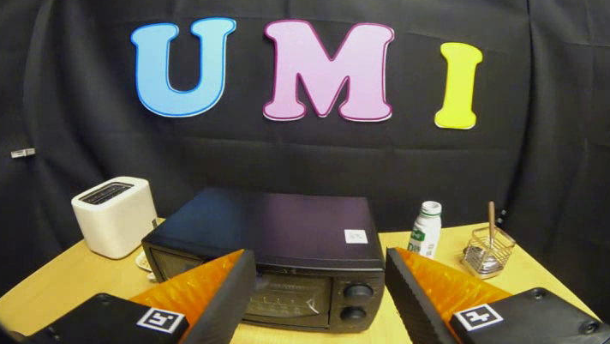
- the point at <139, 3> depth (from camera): 65.3 cm
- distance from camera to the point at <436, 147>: 82.9 cm
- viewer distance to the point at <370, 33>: 72.5 cm
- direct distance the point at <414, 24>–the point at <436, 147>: 46.6 cm
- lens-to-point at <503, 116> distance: 81.4 cm
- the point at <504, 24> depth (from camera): 71.6 cm
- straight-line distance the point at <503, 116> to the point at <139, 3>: 137.1 cm
